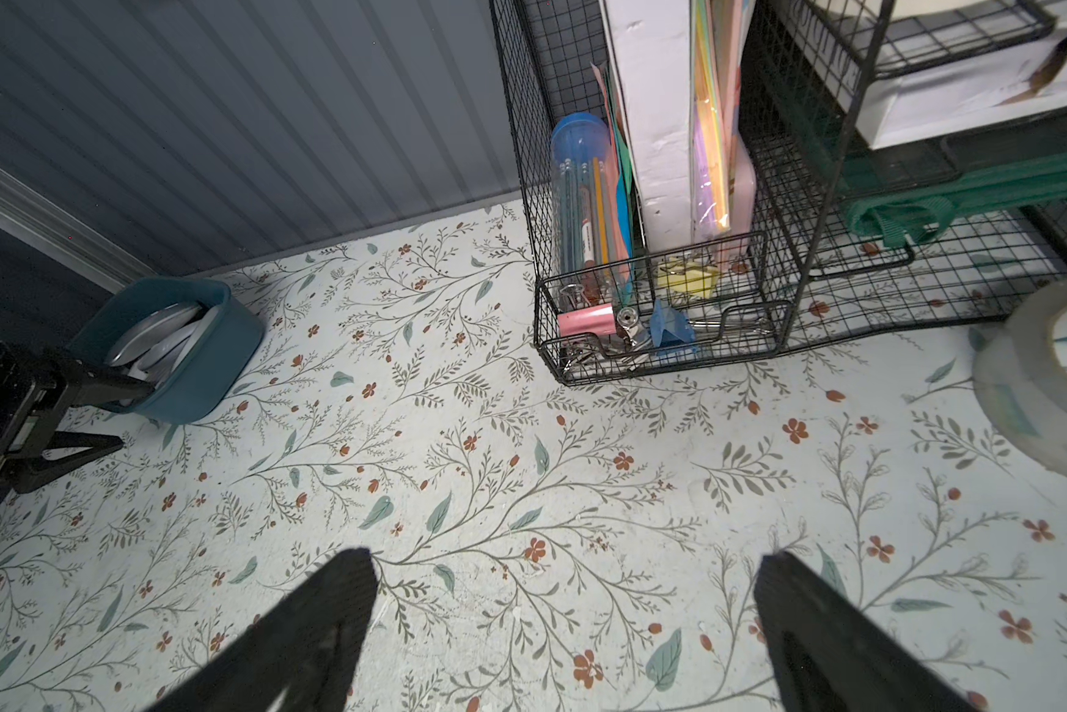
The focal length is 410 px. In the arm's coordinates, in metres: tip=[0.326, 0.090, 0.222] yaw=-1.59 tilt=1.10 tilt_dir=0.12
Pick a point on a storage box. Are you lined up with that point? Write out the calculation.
Storage box: pixel (1020, 71)
Going straight down, the gripper lands at: (660, 623)
Gap right in the image ≈ 0.217 m
Gap up in the image ≈ 0.206 m
Image right, in the arm's axes = (cos(yaw), sin(yaw)) = (cos(-1.59), sin(-1.59)) = (-0.019, -1.000)
Image up, in the arm's axes = (-sin(yaw), cos(yaw)) = (1.000, -0.019)
Move = gap right × image right + gap up × image up = 0.217 × (-0.019, -1.000) + 0.206 × (1.000, -0.019) = (0.202, -0.221) m
Goal = tip + move = (0.326, 0.090) + (0.202, -0.221) = (0.528, -0.131) m
Distance to move = √(0.202² + (-0.221)²) = 0.299 m
Lined up (within 0.02 m)? 0.299 ≥ 0.02, so no
